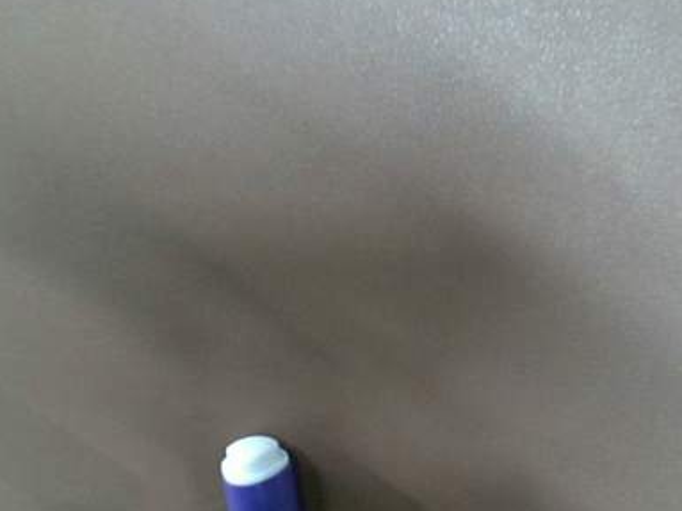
What distance is the point at (478, 250) from the camera at?
The camera sees the point at (478, 250) at a depth of 5.6 inches.
Which one's further back, the point at (533, 66) or the point at (202, 362)?
Between the point at (202, 362) and the point at (533, 66), the one that lies farther from the camera is the point at (202, 362).
how far apart the point at (284, 337) and the point at (202, 362)
The real-world distance between the point at (284, 337) and the point at (202, 362) is approximately 0.8 inches.
how far away is the point at (570, 454) from the camera in this shot
The point at (570, 454) lies at roughly 5.8 inches from the camera.
The point at (89, 451) and the point at (367, 43): which of them is farther from the lens?
Between the point at (89, 451) and the point at (367, 43), the one lying at greater depth is the point at (89, 451).
The point at (284, 337) closer than 11 inches to the lens?
yes
